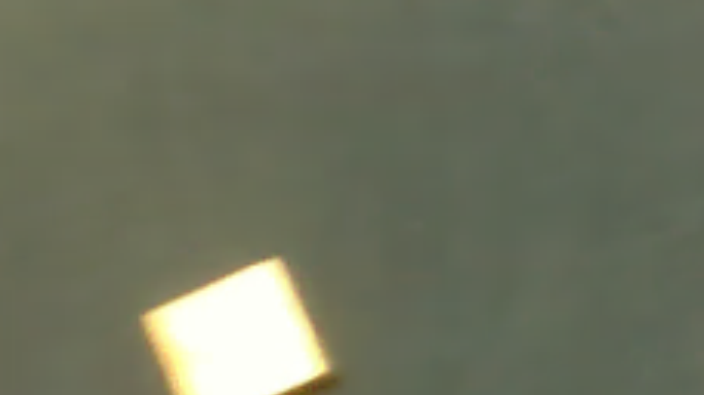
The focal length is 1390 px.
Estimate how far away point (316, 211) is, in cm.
35.2
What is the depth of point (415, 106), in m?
0.353
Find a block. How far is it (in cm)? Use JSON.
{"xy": [236, 340], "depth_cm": 32.1}
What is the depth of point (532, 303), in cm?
35.1
